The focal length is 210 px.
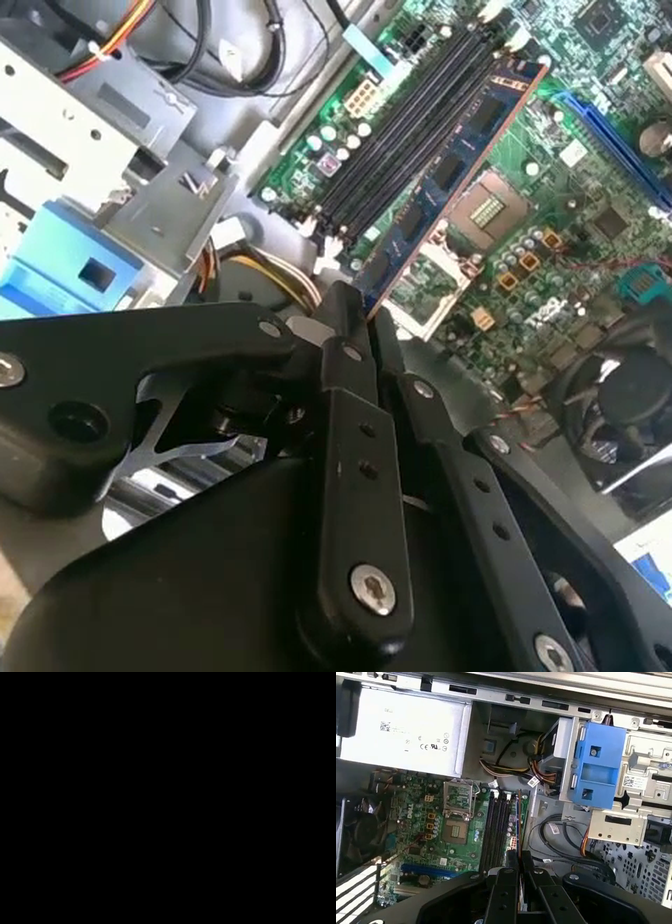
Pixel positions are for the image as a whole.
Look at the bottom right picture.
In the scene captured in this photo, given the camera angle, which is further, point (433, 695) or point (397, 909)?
point (433, 695)

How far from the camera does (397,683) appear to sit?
0.202 m

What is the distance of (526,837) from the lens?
1.246ft

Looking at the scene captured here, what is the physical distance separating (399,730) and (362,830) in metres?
0.139

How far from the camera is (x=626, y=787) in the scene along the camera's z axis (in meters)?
0.218

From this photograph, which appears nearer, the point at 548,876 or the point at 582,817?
the point at 548,876

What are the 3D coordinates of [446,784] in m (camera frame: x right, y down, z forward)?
(-0.095, -0.026, 0.339)

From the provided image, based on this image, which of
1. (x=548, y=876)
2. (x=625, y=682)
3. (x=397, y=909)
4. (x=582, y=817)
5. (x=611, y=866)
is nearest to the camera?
(x=397, y=909)

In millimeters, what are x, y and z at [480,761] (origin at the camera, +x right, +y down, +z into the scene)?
(-40, -65, 343)

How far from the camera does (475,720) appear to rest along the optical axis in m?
0.249

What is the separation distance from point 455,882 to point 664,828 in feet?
0.803

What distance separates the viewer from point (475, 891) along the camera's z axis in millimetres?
104

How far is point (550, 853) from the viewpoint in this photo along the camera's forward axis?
0.384 metres

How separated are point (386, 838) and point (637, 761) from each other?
0.354 metres

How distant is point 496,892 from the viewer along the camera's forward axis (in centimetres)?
9.4

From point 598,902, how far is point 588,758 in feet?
0.487

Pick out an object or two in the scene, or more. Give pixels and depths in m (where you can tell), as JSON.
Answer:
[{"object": "blue bracket", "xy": [598, 761], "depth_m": 0.206}, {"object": "cables", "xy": [542, 833]}]

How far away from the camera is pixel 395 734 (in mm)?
215
